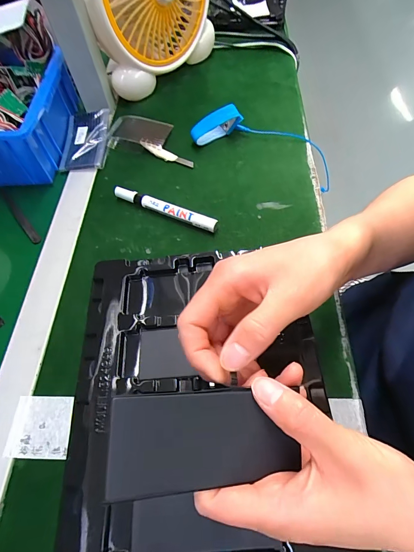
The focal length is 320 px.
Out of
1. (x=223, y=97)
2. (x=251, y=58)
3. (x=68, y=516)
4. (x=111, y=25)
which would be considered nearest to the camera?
(x=68, y=516)

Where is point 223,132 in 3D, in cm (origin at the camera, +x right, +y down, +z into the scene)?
(2.5, -20.8, 45.9)

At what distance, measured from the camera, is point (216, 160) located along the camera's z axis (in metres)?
0.44

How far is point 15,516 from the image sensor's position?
0.25 m

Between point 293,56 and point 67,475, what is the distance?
2.228 feet

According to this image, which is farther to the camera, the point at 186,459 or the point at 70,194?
the point at 70,194

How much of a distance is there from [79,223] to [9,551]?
0.32 m

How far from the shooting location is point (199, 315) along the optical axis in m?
0.20

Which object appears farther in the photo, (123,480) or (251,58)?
(251,58)

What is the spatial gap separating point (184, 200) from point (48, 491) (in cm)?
32.6

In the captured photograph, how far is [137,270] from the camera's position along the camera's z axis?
33.8 centimetres

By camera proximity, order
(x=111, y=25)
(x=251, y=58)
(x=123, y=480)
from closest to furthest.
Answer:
(x=123, y=480) < (x=111, y=25) < (x=251, y=58)

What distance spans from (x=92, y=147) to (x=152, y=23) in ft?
0.73

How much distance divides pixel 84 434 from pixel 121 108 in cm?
45.8

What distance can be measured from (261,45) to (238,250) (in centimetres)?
44.7

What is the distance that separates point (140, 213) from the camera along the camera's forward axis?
395 mm

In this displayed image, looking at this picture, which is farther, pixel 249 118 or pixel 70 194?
pixel 249 118

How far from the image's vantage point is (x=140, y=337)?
0.31m

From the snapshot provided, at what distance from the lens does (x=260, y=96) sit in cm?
50.6

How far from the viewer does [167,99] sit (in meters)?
0.50

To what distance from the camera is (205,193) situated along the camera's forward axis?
409 mm

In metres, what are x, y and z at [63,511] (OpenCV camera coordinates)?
(-0.114, 0.187, 0.250)

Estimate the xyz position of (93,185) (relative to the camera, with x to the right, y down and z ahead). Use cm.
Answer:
(-15.4, -12.2, 42.7)
